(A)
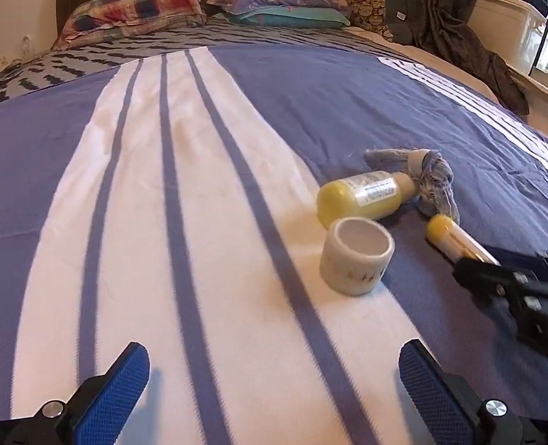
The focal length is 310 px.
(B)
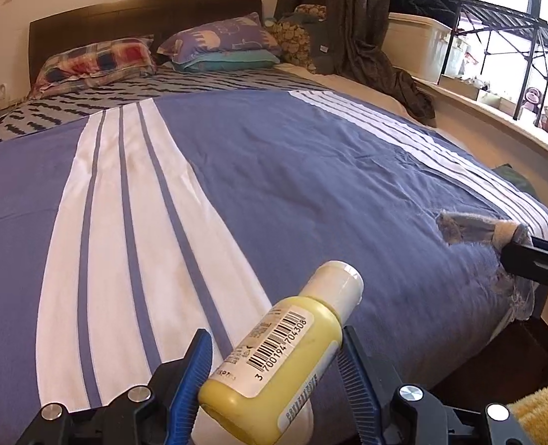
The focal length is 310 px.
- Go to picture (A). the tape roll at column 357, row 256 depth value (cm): 13.4
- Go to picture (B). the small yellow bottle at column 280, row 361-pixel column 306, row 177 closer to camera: small yellow bottle at column 280, row 361
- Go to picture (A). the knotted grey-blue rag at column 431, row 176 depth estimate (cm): 18.5
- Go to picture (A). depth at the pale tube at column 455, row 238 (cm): 16.2
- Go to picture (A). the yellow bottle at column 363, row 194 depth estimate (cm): 17.2
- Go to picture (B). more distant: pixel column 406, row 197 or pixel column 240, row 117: pixel column 240, row 117
